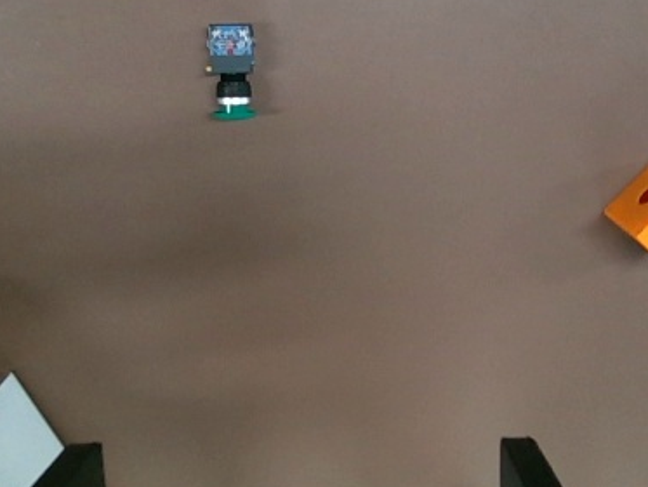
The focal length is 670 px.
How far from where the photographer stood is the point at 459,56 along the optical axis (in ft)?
1.853

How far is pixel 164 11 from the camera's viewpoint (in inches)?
21.98

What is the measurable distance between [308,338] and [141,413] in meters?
0.189

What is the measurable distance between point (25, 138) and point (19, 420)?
0.268 meters

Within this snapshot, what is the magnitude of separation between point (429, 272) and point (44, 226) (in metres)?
0.360

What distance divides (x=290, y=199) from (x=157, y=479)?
0.338 m

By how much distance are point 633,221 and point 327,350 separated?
12.01 inches

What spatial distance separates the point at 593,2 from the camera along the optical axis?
54.7cm

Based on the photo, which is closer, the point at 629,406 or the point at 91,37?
the point at 91,37

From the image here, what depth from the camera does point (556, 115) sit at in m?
0.580

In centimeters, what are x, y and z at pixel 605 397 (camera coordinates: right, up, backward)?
(28.6, -15.6, -67.8)

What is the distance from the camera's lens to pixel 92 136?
1.957 feet

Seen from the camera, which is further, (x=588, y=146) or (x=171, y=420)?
(x=171, y=420)

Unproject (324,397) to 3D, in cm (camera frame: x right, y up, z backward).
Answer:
(0.1, -15.3, -68.3)

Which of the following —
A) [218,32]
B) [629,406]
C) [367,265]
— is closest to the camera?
[218,32]

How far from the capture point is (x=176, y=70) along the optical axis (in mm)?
575

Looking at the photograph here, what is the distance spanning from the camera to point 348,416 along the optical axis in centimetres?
69.1

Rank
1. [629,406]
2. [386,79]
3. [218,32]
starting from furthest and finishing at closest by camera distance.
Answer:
[629,406]
[386,79]
[218,32]

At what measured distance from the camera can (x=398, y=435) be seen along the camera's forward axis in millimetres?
698

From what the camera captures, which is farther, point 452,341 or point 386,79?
point 452,341

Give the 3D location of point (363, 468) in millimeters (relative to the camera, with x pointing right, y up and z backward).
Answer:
(43, -234, -713)

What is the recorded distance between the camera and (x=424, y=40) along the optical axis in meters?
0.561

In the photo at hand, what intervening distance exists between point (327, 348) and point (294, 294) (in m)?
0.065
